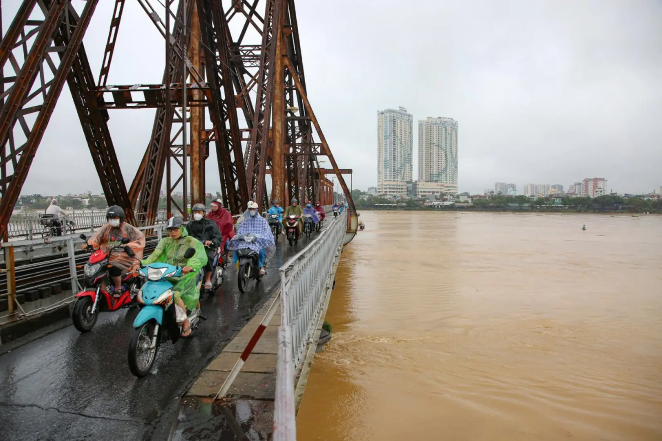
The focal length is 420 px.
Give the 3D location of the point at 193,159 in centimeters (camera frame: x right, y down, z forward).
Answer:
(-420, -188, 1295)

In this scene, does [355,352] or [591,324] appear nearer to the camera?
[355,352]

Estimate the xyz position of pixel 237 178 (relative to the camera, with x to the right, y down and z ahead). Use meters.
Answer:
(-2.34, -1.05, 10.56)

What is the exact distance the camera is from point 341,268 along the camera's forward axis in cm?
1853

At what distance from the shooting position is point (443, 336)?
28.6 ft

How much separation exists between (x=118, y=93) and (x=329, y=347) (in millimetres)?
5736

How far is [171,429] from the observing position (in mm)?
2828

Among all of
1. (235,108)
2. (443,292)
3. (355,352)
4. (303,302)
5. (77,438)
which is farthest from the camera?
(443,292)

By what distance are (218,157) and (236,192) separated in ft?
4.06

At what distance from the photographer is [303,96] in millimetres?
16156

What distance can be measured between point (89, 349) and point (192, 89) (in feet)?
17.6

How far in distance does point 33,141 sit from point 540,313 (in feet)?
36.4

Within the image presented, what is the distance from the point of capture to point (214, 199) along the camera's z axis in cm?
732

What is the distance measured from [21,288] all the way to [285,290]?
4254 millimetres

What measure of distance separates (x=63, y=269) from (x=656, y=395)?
903 cm

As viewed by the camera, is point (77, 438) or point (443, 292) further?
point (443, 292)

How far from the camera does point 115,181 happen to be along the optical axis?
714cm

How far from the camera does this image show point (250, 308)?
237 inches

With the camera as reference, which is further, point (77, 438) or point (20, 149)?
point (20, 149)

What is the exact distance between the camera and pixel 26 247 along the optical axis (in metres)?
10.1

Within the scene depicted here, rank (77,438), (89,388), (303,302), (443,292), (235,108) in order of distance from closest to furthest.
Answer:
1. (77,438)
2. (89,388)
3. (303,302)
4. (235,108)
5. (443,292)

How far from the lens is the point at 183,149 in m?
7.96

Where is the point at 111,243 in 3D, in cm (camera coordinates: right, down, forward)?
(-263, 28, 506)
